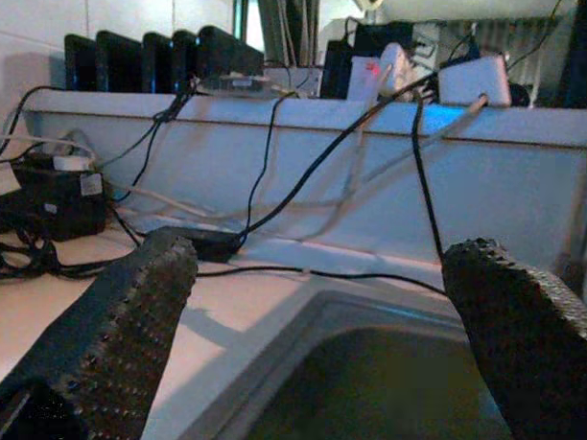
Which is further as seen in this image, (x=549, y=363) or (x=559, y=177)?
(x=559, y=177)

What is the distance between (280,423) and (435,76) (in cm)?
41.0

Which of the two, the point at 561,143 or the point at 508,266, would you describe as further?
the point at 561,143

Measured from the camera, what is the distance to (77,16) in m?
0.80

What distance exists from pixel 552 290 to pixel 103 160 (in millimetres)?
732

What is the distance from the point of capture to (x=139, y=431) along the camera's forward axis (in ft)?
0.23

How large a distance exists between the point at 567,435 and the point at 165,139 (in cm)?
62.4

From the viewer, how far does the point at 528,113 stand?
0.40 metres

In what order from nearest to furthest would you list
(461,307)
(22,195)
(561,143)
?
1. (461,307)
2. (561,143)
3. (22,195)

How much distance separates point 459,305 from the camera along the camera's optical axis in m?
0.09

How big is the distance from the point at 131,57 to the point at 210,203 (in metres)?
0.35

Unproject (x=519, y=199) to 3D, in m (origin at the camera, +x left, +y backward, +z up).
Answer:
(-0.253, -0.428, 0.023)

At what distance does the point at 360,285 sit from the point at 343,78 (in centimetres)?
29.1

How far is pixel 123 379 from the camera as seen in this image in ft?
0.21

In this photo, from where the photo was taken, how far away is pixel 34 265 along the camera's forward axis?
0.47 metres

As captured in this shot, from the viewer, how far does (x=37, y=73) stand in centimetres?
74.6

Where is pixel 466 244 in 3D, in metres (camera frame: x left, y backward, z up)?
(-0.042, -0.093, -0.006)

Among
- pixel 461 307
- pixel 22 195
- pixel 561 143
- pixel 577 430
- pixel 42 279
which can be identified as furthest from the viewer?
pixel 22 195

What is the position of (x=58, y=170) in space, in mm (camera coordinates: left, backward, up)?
(372, -607, 79)

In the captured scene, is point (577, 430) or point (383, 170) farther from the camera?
point (383, 170)

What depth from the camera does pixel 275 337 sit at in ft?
1.24

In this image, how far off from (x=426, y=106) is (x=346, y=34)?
0.641 ft

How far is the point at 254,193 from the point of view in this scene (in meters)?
0.56
